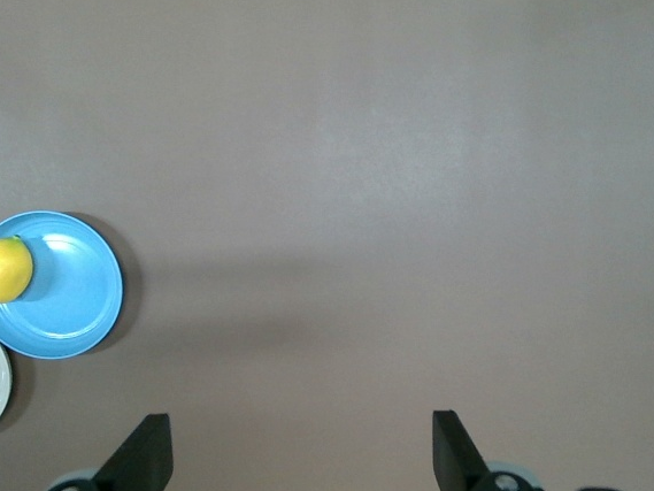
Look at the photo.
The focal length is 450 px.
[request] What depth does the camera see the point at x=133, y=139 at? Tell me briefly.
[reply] Along the camera's viewing axis, the point at x=133, y=139 is 23.2 inches out.
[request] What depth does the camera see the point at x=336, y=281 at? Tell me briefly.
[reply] The depth of the point at x=336, y=281 is 23.8 inches.
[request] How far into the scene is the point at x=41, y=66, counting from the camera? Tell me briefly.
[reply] The point at x=41, y=66 sits 22.9 inches from the camera.
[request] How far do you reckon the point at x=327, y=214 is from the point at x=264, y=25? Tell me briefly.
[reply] distance from the point at x=327, y=214 to the point at x=264, y=25 is roughly 10.0 inches
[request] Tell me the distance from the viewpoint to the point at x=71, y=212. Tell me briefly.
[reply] The range from the camera to the point at x=71, y=212 is 23.5 inches.
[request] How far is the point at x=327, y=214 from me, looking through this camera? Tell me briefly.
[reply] Looking through the camera, the point at x=327, y=214 is about 23.5 inches away.
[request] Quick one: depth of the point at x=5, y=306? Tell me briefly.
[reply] From where the picture was taken, the point at x=5, y=306 is about 23.3 inches away.
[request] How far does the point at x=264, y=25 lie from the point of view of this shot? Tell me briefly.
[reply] From the viewpoint of this photo, the point at x=264, y=25 is 22.7 inches away.
